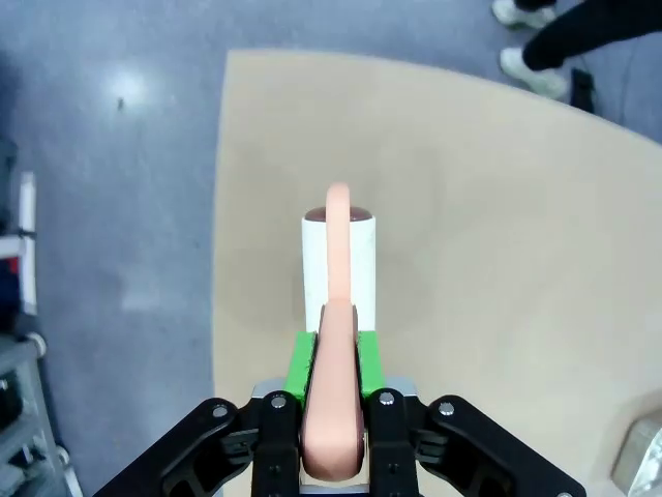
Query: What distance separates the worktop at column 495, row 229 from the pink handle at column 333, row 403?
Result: 10.3 inches
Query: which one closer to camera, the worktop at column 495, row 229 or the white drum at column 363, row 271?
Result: the white drum
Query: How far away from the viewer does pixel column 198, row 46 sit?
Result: 40.0 inches
